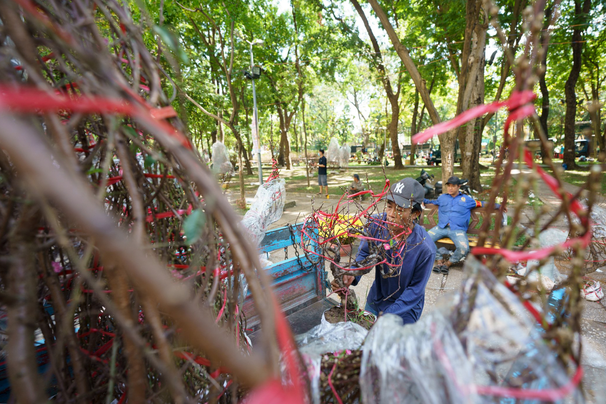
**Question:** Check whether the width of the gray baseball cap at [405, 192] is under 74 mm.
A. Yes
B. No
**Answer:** B.

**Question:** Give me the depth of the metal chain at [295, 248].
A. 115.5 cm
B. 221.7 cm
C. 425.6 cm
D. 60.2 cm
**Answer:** B.

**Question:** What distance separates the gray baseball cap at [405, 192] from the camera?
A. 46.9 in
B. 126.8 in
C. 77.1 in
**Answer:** C.

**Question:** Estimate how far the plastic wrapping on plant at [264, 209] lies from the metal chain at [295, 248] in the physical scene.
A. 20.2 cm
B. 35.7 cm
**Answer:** B.

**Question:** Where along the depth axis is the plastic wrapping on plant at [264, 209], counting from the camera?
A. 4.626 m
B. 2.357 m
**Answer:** B.

